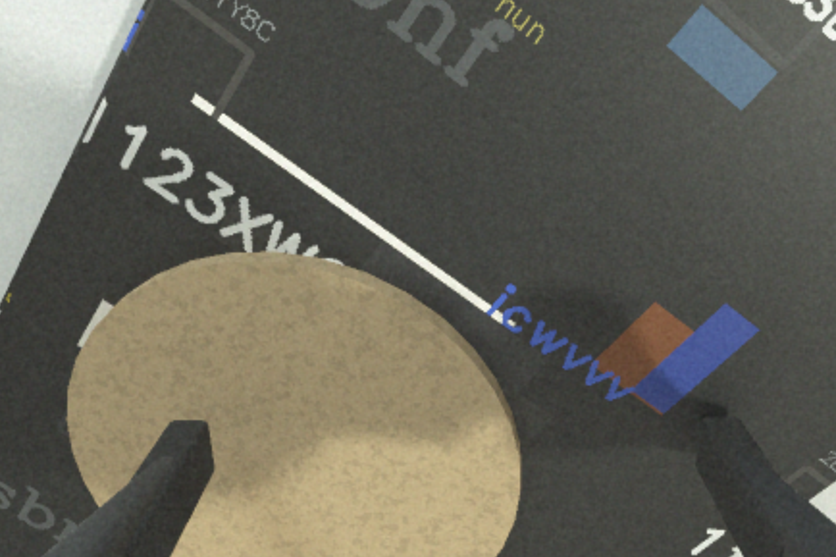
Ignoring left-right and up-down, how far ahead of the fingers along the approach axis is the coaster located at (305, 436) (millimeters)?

8 mm

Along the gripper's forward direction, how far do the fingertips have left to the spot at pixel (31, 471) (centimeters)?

2.1 cm

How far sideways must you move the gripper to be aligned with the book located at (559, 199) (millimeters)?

17 mm right

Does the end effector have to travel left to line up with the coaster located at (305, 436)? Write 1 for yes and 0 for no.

1

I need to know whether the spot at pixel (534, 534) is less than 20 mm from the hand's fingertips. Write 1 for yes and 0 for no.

0

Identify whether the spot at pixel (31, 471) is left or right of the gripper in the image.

left

